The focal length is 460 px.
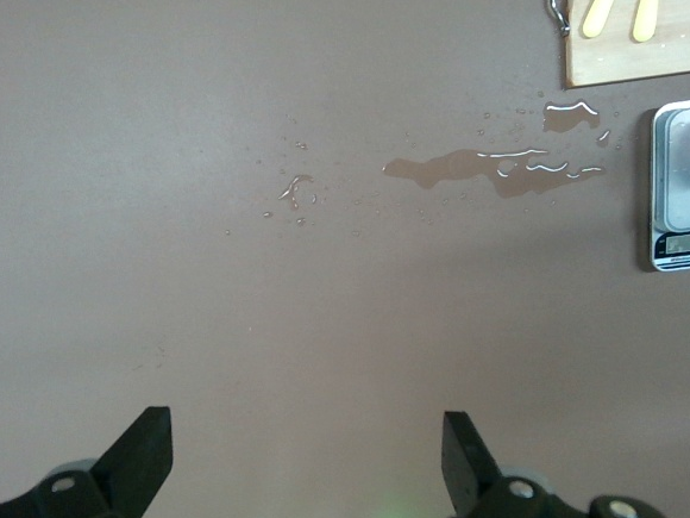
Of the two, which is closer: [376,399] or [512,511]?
[512,511]

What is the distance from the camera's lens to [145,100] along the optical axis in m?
0.558

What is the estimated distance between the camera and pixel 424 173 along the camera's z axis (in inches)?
22.78

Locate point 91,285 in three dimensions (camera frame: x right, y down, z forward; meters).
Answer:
(-0.341, 0.035, 0.608)

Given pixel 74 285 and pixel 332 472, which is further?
pixel 332 472

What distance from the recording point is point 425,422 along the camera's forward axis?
0.652 m

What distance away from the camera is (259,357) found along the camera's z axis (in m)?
0.631

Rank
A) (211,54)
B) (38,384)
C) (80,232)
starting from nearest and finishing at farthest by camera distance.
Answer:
(211,54), (80,232), (38,384)

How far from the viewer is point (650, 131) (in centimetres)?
56.7

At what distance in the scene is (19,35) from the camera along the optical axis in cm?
54.2

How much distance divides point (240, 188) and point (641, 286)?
53.8cm

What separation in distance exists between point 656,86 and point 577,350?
0.344 metres

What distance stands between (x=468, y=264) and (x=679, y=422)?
0.385 meters

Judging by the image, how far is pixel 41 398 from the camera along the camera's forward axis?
0.644 metres

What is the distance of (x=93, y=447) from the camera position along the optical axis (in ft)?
2.168

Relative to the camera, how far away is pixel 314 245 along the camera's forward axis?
598 mm

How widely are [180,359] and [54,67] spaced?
1.311ft

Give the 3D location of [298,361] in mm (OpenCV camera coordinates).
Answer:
(-65, 141, 632)

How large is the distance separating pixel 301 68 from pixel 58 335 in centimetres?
48.3

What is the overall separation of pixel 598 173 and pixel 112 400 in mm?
721

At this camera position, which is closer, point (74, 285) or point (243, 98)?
point (243, 98)

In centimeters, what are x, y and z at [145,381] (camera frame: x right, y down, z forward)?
(-28.0, 17.2, 63.9)

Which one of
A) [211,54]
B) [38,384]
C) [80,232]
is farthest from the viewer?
[38,384]
